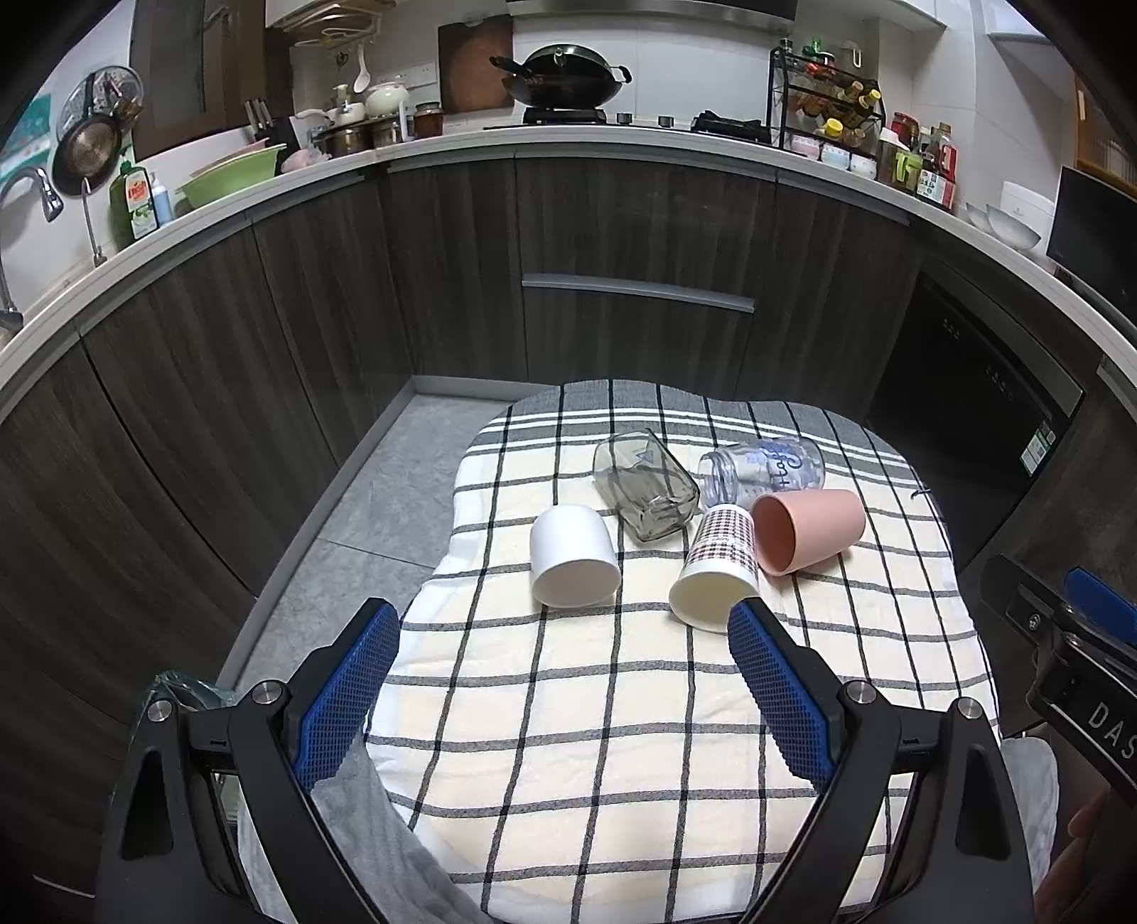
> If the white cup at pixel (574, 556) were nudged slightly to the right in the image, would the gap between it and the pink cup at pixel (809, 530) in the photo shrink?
yes
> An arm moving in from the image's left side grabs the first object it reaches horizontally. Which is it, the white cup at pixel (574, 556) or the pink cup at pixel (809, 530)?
the white cup
